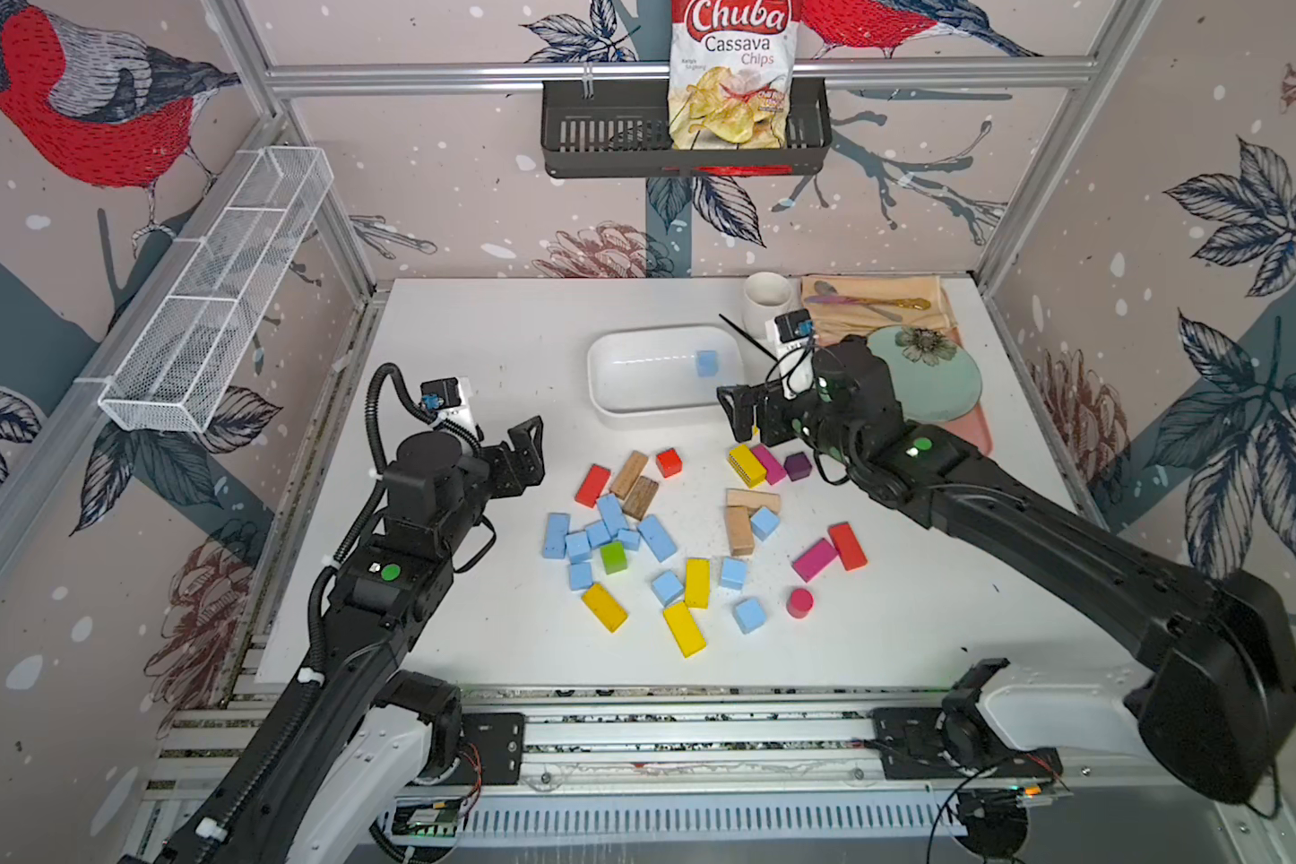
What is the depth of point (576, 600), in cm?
85.6
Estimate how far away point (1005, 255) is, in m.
1.201
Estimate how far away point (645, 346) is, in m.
1.054
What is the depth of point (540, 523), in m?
0.924
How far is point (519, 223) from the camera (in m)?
1.180
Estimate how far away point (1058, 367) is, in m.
1.070
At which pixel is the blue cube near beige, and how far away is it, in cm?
(763, 523), 89.7 cm
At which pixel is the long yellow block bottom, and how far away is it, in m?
(679, 615), 0.840 m
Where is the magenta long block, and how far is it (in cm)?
(810, 564), 88.1 cm
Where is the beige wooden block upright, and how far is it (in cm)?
(738, 517), 90.5 cm
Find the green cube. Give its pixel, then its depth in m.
(616, 557), 0.877 m
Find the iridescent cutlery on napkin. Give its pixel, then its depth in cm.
(826, 294), 119.0 cm
